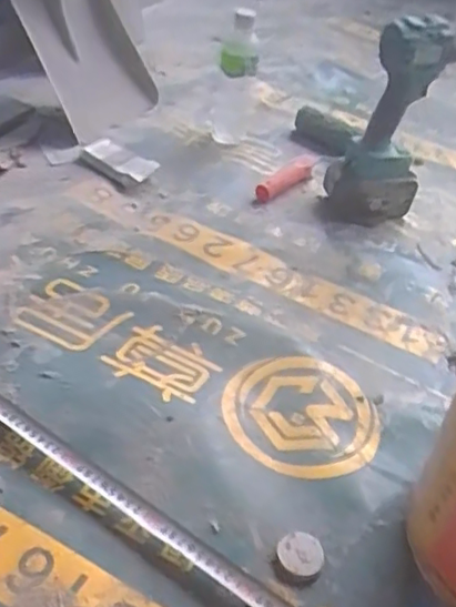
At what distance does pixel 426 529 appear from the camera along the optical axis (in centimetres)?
58.1

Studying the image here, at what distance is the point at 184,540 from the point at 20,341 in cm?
29.6

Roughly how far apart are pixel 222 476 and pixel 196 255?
1.130 ft

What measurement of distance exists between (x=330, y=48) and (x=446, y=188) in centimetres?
49.3

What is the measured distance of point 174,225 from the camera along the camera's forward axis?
0.924 m

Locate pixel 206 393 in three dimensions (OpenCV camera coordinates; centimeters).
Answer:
(-2.3, 9.6, 72.4)

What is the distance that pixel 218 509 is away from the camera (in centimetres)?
60.9

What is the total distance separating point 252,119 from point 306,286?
0.427 m

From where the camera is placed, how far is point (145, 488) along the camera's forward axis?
0.617m

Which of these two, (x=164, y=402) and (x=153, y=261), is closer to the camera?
(x=164, y=402)

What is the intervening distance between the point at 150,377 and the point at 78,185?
1.215 feet

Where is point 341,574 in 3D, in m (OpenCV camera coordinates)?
(0.099, 0.236, 0.584)

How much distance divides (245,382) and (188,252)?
0.231 metres

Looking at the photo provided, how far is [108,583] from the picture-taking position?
551mm

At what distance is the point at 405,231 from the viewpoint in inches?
39.75

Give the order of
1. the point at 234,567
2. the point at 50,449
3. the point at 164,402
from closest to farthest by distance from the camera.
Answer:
the point at 234,567 < the point at 50,449 < the point at 164,402

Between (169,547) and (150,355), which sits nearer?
(169,547)

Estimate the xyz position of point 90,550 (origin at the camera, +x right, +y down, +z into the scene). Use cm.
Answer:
(-11.8, 21.3, 57.3)

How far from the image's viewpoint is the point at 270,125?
1210mm

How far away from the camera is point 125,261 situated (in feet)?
2.874

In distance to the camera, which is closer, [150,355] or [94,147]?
[150,355]

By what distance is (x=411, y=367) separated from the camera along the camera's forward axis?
2.611 feet

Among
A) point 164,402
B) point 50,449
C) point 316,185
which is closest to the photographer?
point 50,449
